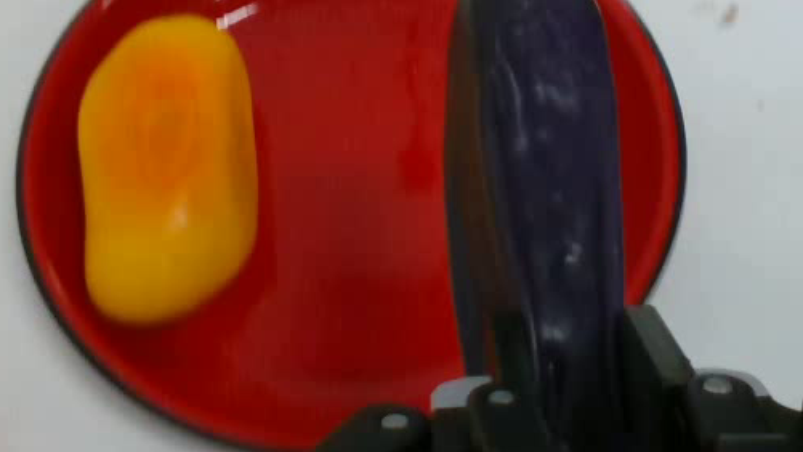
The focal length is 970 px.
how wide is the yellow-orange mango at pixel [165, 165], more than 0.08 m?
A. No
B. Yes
A
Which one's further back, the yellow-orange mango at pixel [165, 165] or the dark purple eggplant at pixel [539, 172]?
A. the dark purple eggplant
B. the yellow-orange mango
B
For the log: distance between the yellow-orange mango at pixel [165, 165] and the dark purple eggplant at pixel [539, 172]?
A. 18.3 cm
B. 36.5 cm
A
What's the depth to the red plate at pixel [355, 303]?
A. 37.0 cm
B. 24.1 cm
A
